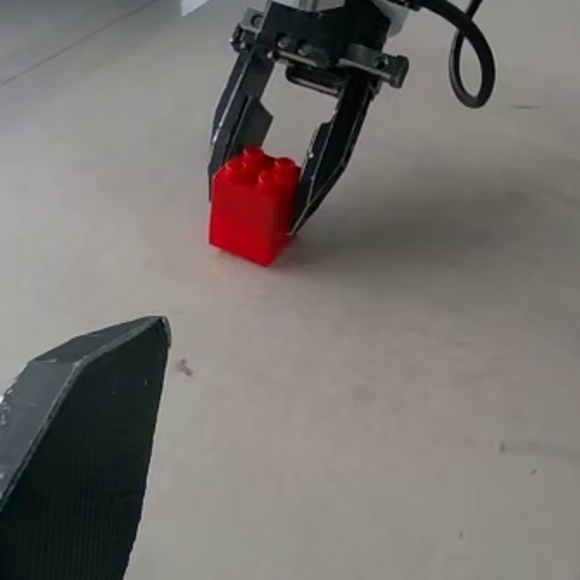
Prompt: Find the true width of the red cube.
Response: 3.4 cm

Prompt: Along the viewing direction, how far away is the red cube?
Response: 28.1 cm

